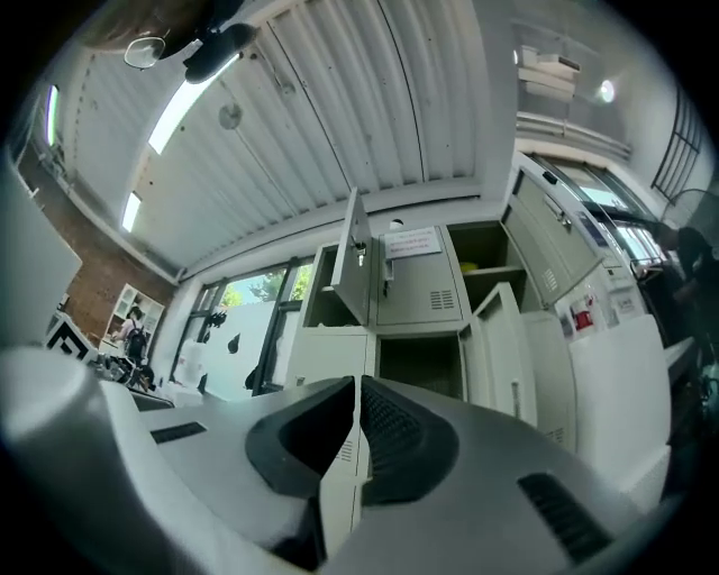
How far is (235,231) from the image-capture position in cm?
213.0

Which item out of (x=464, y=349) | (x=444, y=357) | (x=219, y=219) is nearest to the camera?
(x=464, y=349)

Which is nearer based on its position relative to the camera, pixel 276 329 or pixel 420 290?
pixel 420 290

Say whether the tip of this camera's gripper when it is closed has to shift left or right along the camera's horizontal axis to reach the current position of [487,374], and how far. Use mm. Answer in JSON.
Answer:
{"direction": "right", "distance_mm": 253}

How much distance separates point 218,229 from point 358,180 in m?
2.225

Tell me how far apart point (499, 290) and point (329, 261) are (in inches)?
30.22

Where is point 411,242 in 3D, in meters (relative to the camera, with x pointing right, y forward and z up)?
(0.216, 0.660, 0.206)

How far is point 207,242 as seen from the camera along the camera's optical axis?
230.7 cm

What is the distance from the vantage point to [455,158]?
1182mm

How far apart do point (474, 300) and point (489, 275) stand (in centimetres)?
20.4

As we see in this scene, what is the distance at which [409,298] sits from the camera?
0.545 metres

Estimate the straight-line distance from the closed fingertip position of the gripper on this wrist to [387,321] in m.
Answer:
0.438

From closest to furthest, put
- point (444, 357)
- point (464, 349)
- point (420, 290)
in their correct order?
point (464, 349) < point (420, 290) < point (444, 357)

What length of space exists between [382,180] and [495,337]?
1.705 metres

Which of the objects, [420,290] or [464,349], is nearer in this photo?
[464,349]

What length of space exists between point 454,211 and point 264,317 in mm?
2263

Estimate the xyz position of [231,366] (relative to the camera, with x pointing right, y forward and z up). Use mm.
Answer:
(-1507, 1662, -882)

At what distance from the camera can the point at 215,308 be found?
242.0 centimetres

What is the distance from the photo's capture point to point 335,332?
1.878 feet

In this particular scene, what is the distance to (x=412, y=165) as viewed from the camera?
1312 millimetres

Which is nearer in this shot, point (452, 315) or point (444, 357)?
point (452, 315)

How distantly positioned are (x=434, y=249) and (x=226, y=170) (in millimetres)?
2198

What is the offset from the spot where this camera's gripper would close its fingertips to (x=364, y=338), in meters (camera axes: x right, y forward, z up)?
(0.026, 0.421, -0.093)

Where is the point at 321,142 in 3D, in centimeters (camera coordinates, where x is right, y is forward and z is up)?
(-31.9, 117.9, 131.2)

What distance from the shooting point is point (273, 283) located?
6.951 feet

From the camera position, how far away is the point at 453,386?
0.593 meters

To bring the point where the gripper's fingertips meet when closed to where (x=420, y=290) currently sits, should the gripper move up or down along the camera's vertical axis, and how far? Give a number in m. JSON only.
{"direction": "up", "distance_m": 0.061}
